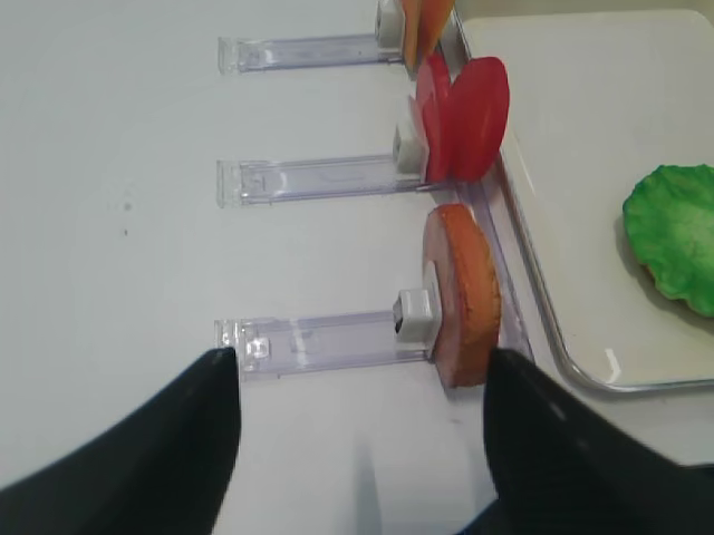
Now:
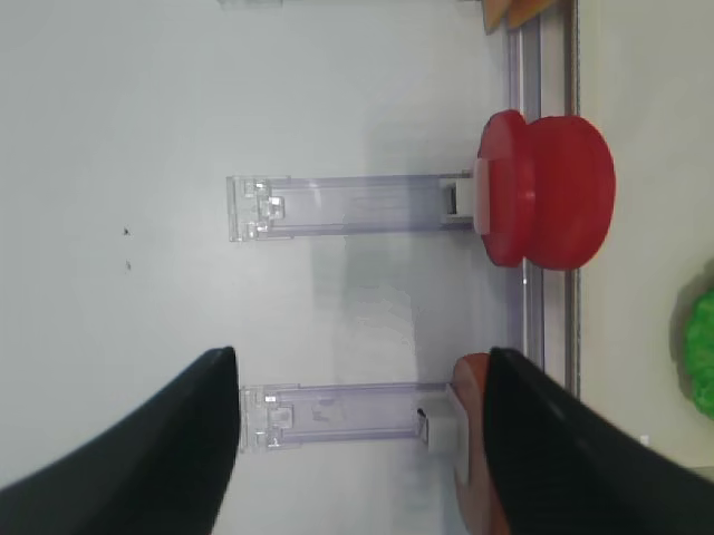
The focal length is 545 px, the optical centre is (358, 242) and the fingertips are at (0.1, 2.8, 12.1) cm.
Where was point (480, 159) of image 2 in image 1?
[415, 99]
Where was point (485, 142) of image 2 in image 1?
[418, 88]
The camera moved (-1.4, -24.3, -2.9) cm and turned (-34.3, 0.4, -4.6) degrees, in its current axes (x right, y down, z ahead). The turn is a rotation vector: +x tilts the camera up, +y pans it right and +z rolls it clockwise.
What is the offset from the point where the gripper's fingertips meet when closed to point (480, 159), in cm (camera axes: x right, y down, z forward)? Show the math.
In image 1: (415, 99)
Lens distortion: small
With the camera's turn undone = (415, 99) rotated by (34.3, -0.4, 4.6) degrees = (471, -375)
Parallax in y = -375 - 159 = -534 px
Pixels from centre = -375 - 242 = -617 px
Depth = (focal length × move down - pixels from centre × move ahead) / parallax = (545 × (-24.3) - (-617) × (-2.9)) / (-534) = (-13243.5 - 1789.3) / (-534) = -15032.8 / (-534) = 28.2 cm
Right of the camera = (x - centre x) × depth / focal length = (480 - 358) × 28.2 / 545 = 6.3 cm
Down from the camera = (y - centre y) × depth / focal length = (159 - 242) × 28.2 / 545 = -4.3 cm
From the fingertips = (right, down, depth) - fingertips = (6.3, -4.3, 28.2) - (0.1, 2.8, 12.1) = (6.2, -7.1, 16.1) cm
Would the fingertips close on that exact spot? no
